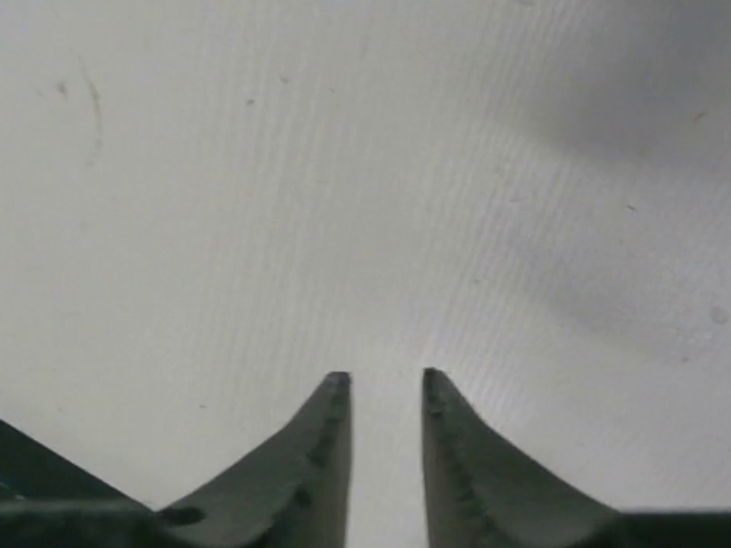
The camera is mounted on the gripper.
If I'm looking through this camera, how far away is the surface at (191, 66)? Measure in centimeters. Approx. 23.5 cm
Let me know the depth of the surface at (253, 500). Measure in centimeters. Approx. 7.6 cm
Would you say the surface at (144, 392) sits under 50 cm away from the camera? Yes
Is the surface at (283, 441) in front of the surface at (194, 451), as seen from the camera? Yes
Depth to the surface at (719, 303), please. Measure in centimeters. Approx. 19.5 cm
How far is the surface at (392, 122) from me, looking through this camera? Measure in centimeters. Approx. 21.3 cm
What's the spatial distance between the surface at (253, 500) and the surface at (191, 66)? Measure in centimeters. Approx. 19.2 cm
